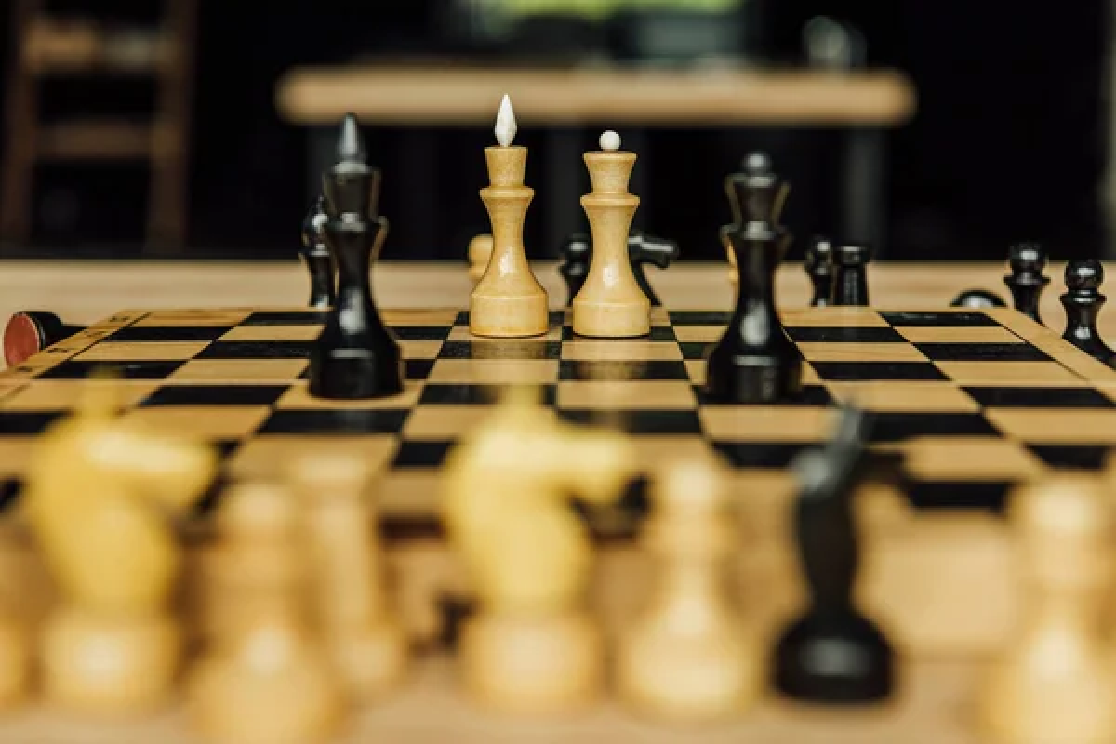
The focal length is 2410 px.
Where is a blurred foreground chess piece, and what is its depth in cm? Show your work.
Position in the image: (110, 555)
Edges: (110, 380), (110, 715)
Apparent span = 715 - 380 = 335 px
Physical span ≈ 6.9 cm
Distance = focal length · physical span / apparent span = 2410 · 6.9 / 335 = 49.6 cm
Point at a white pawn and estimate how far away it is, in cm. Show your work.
Position in the image: (690, 609)
Edges: (690, 720), (692, 460)
Apparent span = √((692 - 690)² + (720 - 460)²) = 260 px
Physical span ≈ 5.3 cm
Distance = focal length · physical span / apparent span = 2410 · 5.3 / 260 = 49.1 cm
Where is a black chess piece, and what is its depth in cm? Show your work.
Position in the image: (830, 581)
Edges: (837, 704), (841, 417)
Apparent span = √((841 - 837)² + (704 - 417)²) = 287 px
Physical span ≈ 5.8 cm
Distance = focal length · physical span / apparent span = 2410 · 5.8 / 287 = 48.7 cm
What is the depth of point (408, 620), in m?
0.513
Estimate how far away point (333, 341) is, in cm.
62.5
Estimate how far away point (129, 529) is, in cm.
48.7
